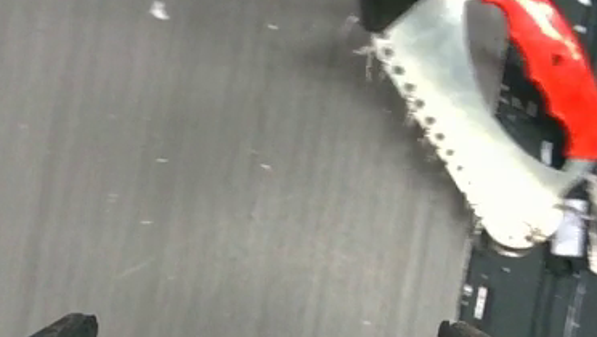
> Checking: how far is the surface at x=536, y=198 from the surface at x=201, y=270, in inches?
7.1in
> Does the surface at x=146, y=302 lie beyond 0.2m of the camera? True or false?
true
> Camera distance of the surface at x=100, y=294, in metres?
0.364m
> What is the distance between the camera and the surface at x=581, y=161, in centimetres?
37.2cm
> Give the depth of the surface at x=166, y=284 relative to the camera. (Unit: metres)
0.366m
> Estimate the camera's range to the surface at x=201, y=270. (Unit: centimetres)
36.8cm
